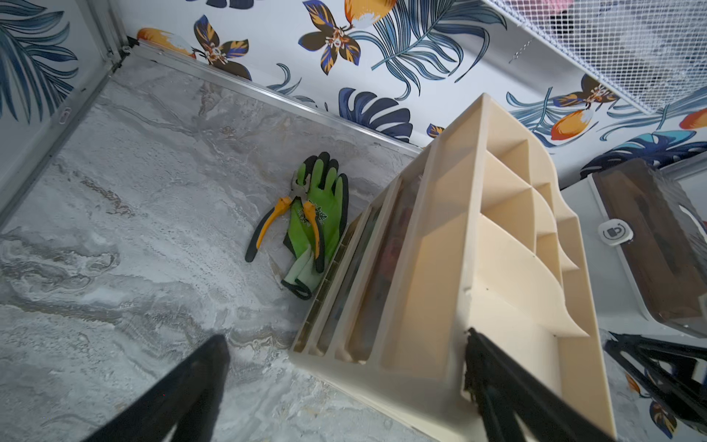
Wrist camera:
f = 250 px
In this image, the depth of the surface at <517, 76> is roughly 46.7 cm.
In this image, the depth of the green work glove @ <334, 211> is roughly 41.6 cm.
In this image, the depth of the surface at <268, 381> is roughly 30.0 cm.
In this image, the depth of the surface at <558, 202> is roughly 23.9 cm.
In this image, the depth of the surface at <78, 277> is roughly 27.0 cm.
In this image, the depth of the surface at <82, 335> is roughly 25.4 cm.
